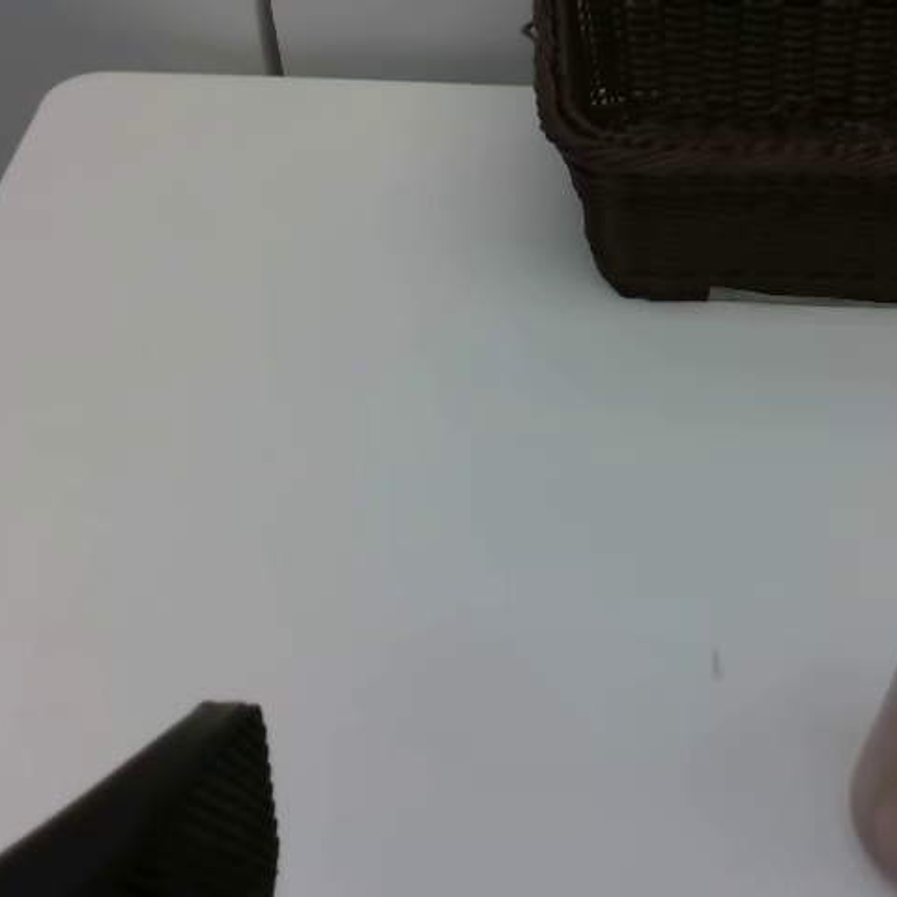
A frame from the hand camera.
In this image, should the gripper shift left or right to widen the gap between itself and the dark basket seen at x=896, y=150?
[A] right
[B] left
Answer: B
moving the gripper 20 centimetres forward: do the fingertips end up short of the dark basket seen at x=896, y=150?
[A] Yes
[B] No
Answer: A
